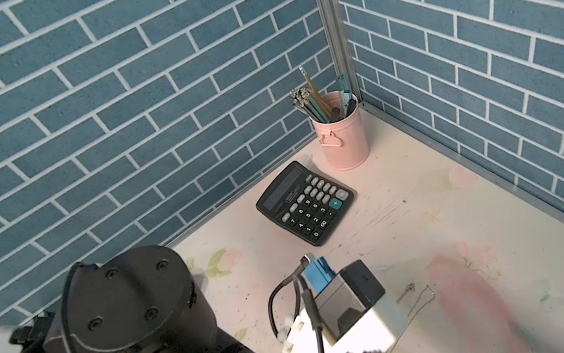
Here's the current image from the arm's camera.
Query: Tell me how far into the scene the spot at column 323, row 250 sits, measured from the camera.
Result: 62.8 centimetres
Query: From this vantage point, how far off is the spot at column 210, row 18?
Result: 65.9 centimetres
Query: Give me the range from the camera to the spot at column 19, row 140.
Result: 61.5 centimetres
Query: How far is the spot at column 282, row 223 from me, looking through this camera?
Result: 66.6 centimetres
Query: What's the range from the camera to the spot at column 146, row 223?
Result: 78.8 centimetres
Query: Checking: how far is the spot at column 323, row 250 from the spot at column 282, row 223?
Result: 8.8 centimetres
